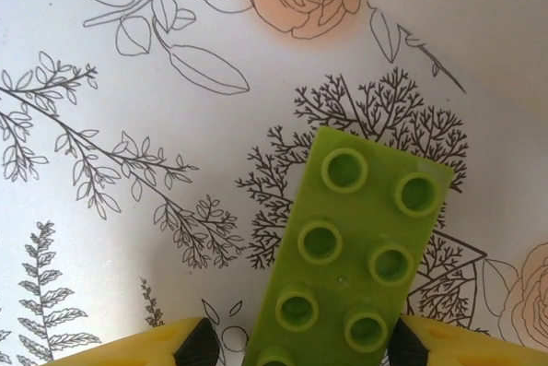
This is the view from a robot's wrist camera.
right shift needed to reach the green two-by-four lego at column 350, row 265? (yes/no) Yes
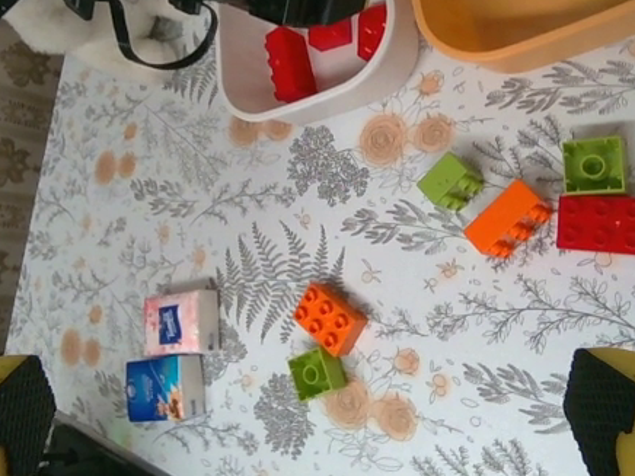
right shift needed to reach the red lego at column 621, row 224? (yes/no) Yes
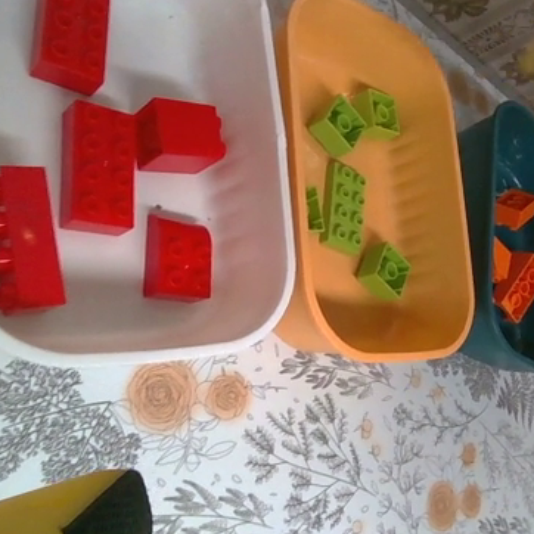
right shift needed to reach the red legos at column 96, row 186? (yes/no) No
